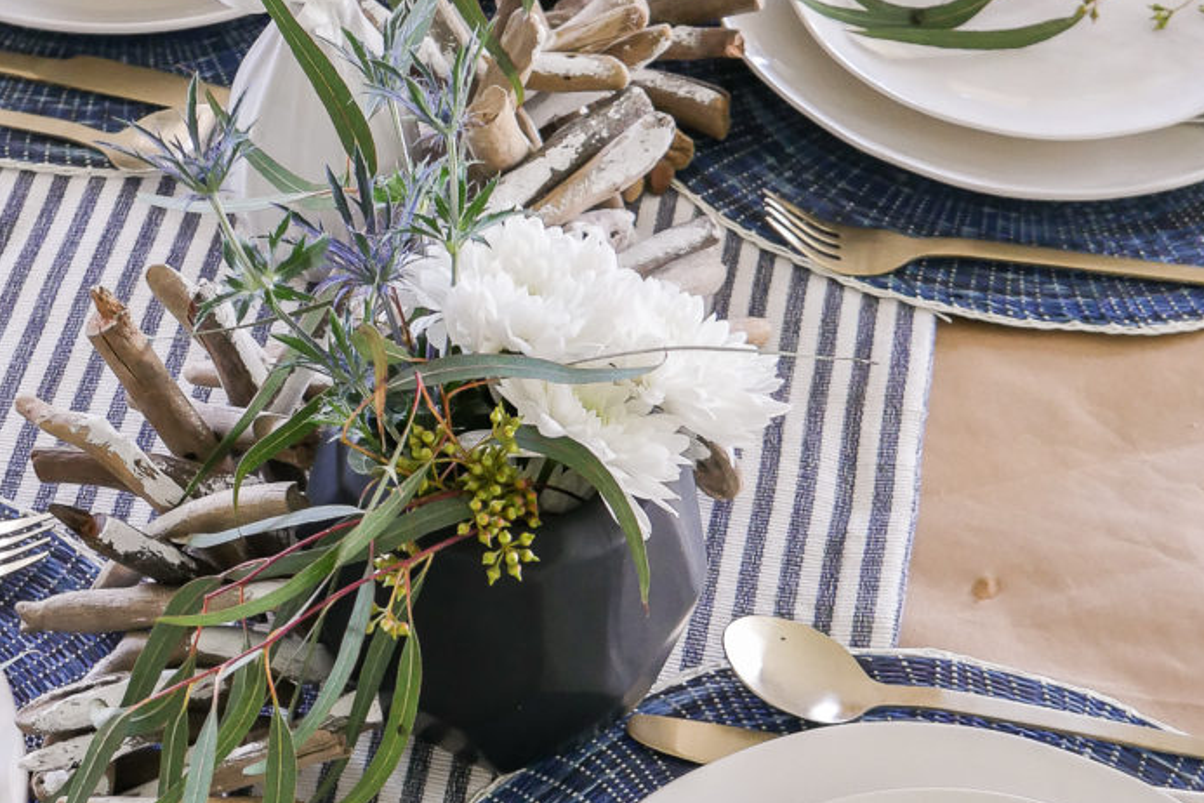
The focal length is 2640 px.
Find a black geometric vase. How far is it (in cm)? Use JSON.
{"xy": [544, 624], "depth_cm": 82.3}
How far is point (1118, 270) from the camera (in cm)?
100.5
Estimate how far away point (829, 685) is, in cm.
89.6
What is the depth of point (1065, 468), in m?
0.972
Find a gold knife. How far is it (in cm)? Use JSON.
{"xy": [0, 61], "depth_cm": 107.4}
